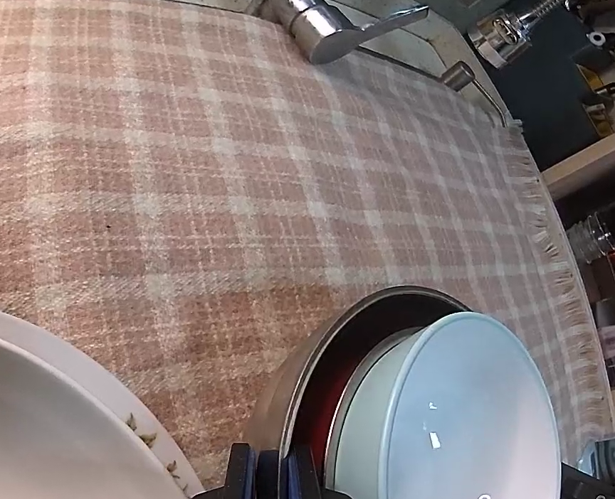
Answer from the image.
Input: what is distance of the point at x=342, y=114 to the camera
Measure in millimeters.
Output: 310 millimeters.
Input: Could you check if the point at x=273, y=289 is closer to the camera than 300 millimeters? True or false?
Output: True.
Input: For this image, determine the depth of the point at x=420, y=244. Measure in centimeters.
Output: 30.1 centimeters.
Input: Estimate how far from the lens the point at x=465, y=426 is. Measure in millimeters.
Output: 141 millimeters.
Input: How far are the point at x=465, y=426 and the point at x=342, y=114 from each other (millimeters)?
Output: 235 millimeters.
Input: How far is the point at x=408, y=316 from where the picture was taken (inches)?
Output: 6.4 inches.
